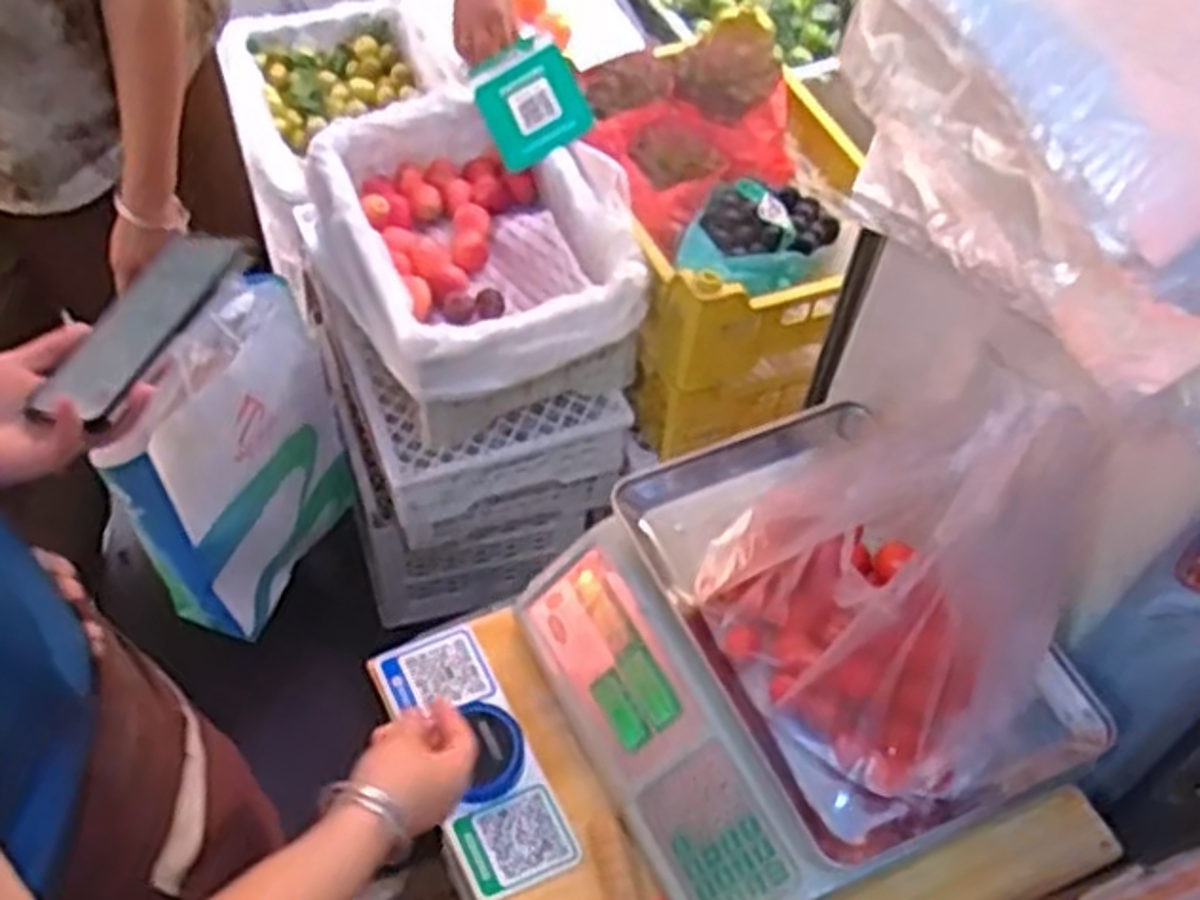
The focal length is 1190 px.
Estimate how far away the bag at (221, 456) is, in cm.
140.6
